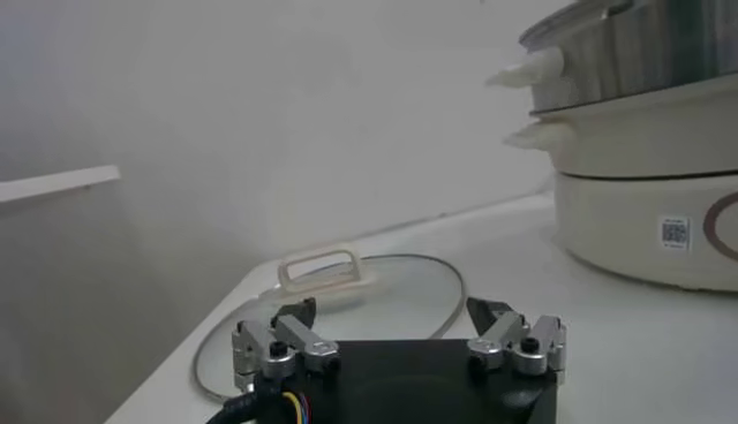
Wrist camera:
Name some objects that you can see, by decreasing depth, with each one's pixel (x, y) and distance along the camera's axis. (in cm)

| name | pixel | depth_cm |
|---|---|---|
| glass pot lid | [386, 296] | 41.3 |
| white bar | [9, 191] | 35.5 |
| cream electric cooker | [635, 111] | 25.2 |
| metal steamer pot | [631, 89] | 25.1 |

